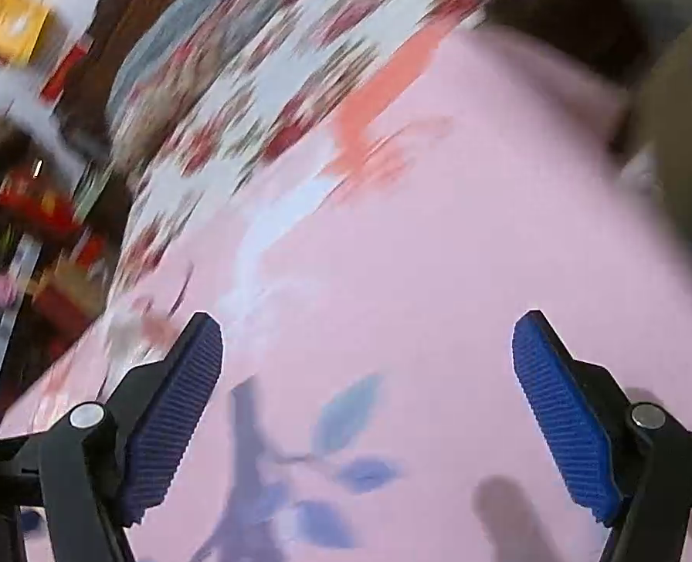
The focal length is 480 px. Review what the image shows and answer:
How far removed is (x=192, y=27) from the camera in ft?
5.275

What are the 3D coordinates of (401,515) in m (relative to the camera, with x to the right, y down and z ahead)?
(0.020, 0.093, 0.170)

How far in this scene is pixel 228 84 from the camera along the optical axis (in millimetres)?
1152

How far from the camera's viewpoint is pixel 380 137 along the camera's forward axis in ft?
1.112

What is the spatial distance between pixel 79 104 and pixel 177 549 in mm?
2378

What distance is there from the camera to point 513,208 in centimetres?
20.7

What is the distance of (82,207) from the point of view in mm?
1893

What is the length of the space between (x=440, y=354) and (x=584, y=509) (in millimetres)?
92

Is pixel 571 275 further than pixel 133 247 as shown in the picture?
No

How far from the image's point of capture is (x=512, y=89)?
0.253 meters

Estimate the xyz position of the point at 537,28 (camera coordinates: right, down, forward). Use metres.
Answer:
(0.192, -0.246, 0.397)

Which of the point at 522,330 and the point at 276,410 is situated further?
the point at 276,410

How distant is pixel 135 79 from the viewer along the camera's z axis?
1693 mm

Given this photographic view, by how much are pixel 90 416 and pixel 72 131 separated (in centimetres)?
247.6

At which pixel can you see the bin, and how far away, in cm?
[676,141], 18.3 cm

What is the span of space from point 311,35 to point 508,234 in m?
0.836

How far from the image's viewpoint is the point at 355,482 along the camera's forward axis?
194 mm
